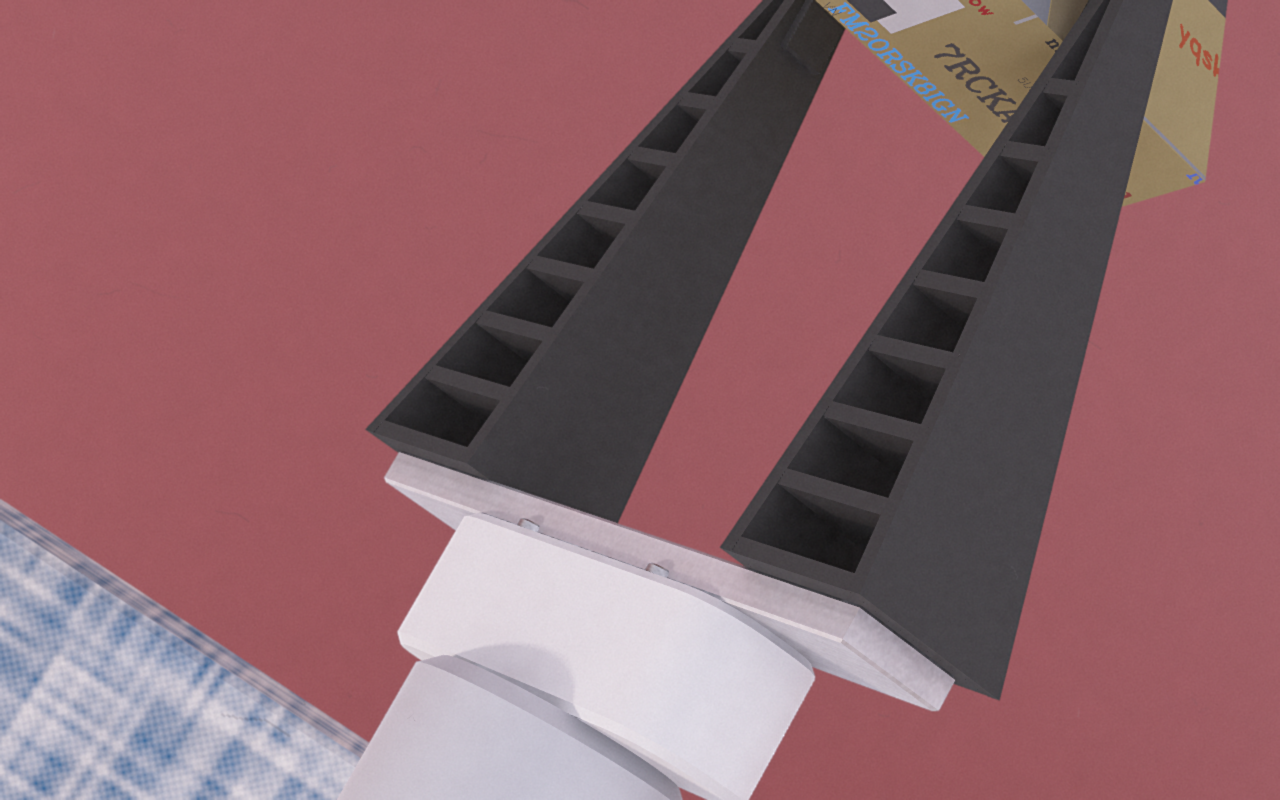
> How far apart are the spot at (663, 48) and the spot at (1168, 126) in real space, point to point?
A: 85.0cm
B: 146.6cm
A
> i need the depth for the spot at (959, 181)
A: 135.0cm
B: 239.1cm
A
> Can you tell how far the spot at (1079, 102) is from the camera?
A: 47.7cm
B: 27.0cm
C: 15.3cm
A
> Tell me the distance between the camera and the spot at (885, 427).
A: 10.5cm
B: 45.8cm
C: 96.0cm
D: 21.9cm
B
> From the camera's point of view, which is nearer: the spot at (412, 413) or the spot at (663, 48)?
A: the spot at (663, 48)
B: the spot at (412, 413)
B
> Looking at this photo, what's the depth of the spot at (534, 251)?
A: 154.1cm
B: 108.9cm
C: 54.3cm
D: 76.9cm
C
> Please compute the straight-line distance between the spot at (959, 181) and the spot at (412, 413).
A: 146.8cm
B: 83.2cm
B
> Quick check: how far is the spot at (885, 427) from the spot at (534, 251)?
A: 1.0cm
B: 2.2cm
C: 4.8cm
D: 10.4cm
D
